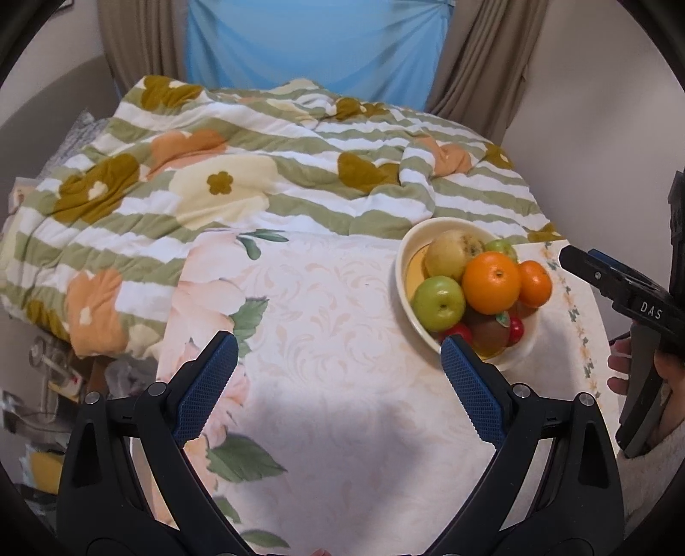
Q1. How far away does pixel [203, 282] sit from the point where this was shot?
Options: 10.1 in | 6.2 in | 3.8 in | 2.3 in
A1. 10.1 in

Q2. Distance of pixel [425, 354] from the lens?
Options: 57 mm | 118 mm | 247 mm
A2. 247 mm

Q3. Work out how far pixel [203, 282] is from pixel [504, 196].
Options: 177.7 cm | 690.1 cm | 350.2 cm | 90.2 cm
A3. 90.2 cm

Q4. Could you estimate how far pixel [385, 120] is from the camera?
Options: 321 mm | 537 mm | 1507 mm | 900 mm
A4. 900 mm

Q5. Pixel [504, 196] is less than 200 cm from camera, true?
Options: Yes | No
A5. Yes

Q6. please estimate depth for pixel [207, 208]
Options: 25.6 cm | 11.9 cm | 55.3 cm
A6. 55.3 cm

